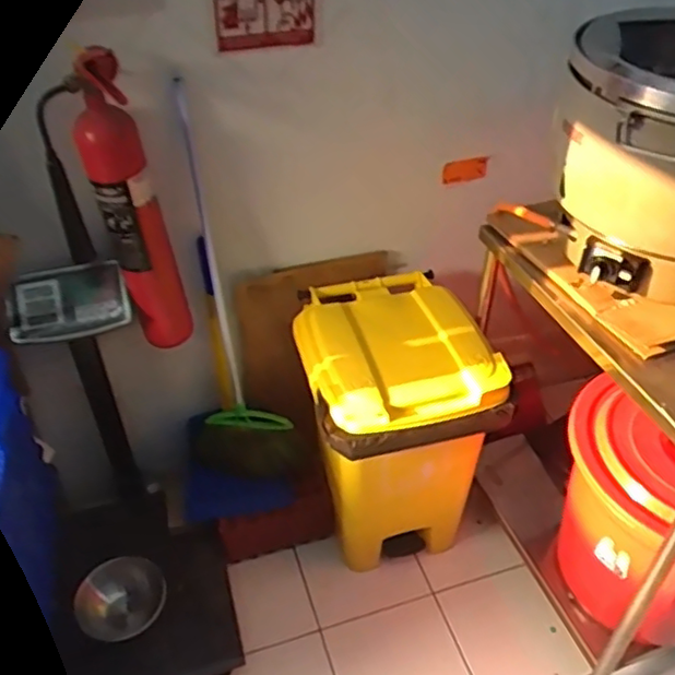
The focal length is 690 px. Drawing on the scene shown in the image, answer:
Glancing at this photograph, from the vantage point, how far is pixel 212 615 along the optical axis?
143.5cm

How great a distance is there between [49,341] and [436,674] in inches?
43.62

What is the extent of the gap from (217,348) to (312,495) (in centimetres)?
43.5

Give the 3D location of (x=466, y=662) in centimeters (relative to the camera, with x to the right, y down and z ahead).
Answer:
(29.5, 74.1, 157.2)

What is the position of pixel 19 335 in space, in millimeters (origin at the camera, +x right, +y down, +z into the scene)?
(-598, -3, 1294)

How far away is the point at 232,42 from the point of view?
3.986ft

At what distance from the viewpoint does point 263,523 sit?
1.69m

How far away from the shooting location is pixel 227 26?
1.22 m

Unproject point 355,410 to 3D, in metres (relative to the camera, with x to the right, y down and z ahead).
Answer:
(0.035, 0.140, 1.325)

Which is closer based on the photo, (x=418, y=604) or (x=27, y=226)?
(x=27, y=226)

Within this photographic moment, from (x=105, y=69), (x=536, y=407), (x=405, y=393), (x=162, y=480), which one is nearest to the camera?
(x=105, y=69)

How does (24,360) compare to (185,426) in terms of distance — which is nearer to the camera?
(24,360)

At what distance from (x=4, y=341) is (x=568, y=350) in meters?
1.48

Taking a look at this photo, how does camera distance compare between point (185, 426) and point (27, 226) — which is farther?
point (185, 426)

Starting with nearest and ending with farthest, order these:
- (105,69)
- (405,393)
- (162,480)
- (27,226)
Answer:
(105,69), (27,226), (405,393), (162,480)

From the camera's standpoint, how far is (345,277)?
1.63m

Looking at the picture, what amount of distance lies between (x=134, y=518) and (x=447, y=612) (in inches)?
30.36

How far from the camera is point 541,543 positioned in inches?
76.17

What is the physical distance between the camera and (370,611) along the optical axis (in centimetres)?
164.4

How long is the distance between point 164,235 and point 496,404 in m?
0.72

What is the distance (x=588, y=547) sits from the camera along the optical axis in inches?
56.07

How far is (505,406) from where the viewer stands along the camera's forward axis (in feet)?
4.53

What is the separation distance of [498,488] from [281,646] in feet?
2.60
